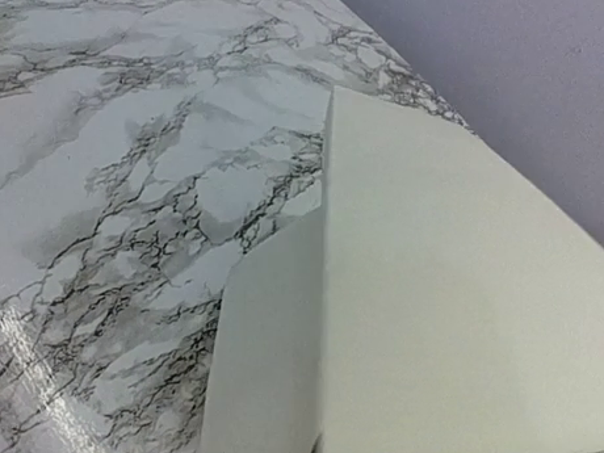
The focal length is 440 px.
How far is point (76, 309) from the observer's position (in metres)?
0.215

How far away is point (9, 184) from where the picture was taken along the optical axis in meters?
0.230

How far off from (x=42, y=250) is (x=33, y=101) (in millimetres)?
120

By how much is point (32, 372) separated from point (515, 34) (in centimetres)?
64.1

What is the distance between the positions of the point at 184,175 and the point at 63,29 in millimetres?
183

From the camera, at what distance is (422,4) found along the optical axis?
59.6cm

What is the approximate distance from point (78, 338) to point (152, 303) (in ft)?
0.155

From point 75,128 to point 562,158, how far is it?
587 mm

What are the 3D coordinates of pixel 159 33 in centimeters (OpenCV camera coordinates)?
(-13.4, -17.7, 37.1)

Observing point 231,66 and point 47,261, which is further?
point 231,66

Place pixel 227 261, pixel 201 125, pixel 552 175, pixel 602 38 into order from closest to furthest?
pixel 227 261, pixel 201 125, pixel 602 38, pixel 552 175

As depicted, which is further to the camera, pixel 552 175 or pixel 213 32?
pixel 552 175

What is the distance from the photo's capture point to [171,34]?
1.242 ft

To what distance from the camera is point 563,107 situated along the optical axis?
516mm

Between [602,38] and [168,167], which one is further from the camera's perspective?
[602,38]

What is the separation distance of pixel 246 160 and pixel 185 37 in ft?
0.512

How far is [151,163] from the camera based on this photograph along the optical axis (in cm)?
29.0

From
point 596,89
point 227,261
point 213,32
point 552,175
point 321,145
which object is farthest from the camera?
point 552,175

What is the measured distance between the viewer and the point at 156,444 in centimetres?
19.6

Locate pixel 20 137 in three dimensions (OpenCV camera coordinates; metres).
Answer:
(-0.187, -0.057, 0.250)

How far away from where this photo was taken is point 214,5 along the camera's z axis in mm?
440

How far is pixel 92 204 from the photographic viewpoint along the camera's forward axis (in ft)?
0.828

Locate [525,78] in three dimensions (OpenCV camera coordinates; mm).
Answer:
(308, -207, 537)
